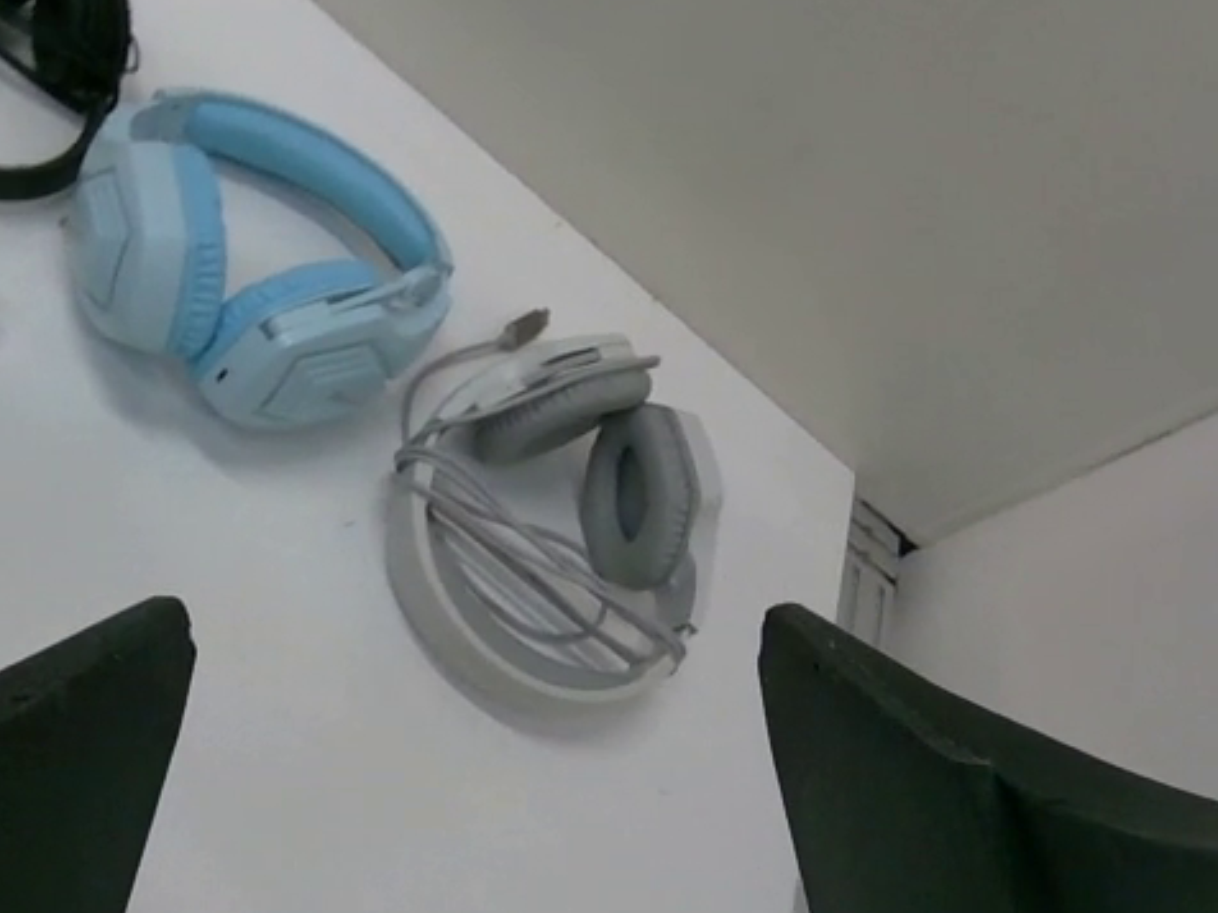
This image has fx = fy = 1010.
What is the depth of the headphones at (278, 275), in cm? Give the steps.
Real size: about 18.2 cm
Opposite edges: (92, 147), (408, 365)
Apparent size = sqrt((408 - 92)^2 + (365 - 147)^2) = 384 px
Depth = focal length * real size / apparent size = 1010 * 18.2 / 384 = 47.9 cm
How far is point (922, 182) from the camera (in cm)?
66.6
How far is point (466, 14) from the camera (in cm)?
69.0
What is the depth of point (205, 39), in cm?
64.0
